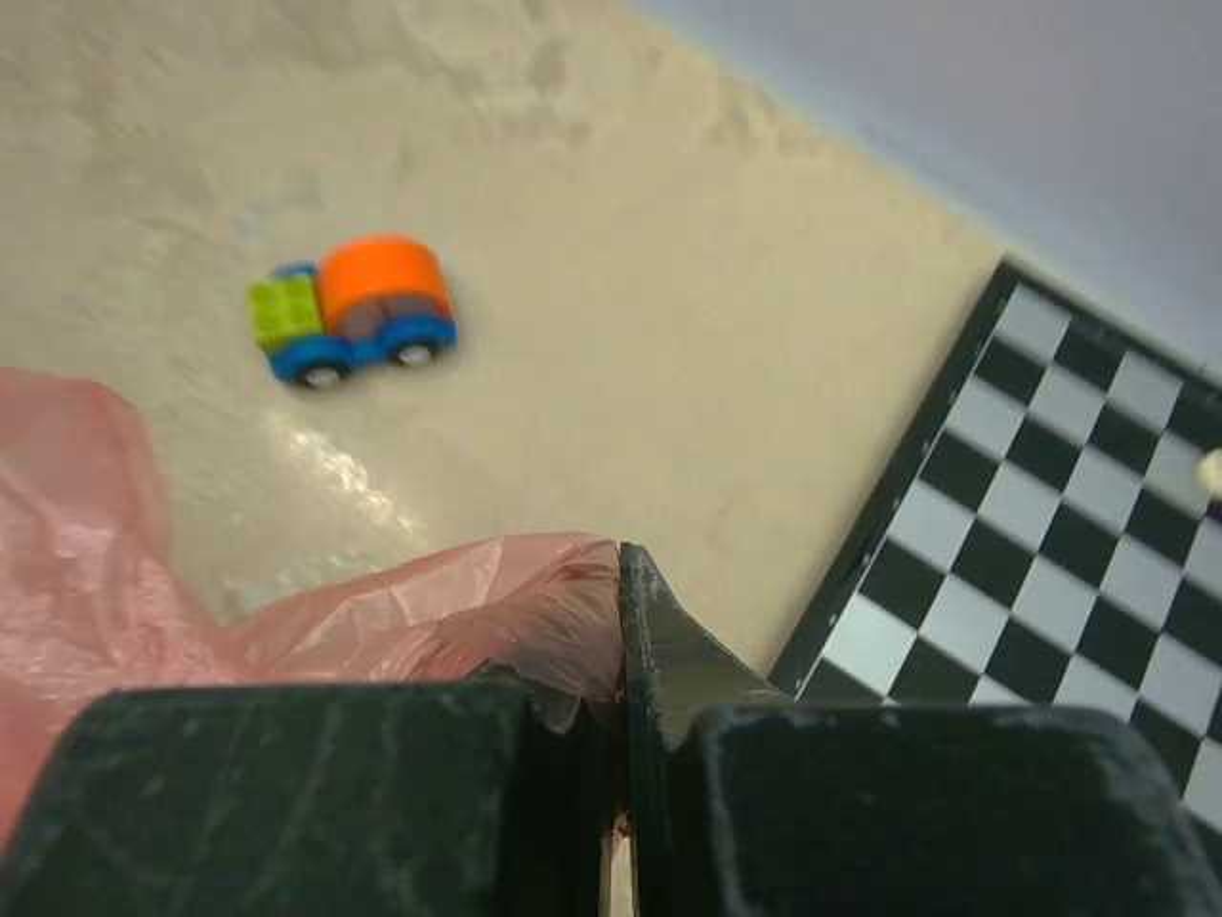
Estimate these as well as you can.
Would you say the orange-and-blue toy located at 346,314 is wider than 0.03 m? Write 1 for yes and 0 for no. 1
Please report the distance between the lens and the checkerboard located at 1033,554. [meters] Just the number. 0.382
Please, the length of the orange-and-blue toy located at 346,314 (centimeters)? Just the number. 9.5
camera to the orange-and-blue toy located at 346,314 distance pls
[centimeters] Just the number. 36.3
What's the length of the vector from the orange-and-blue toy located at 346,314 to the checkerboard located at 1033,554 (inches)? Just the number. 14.4
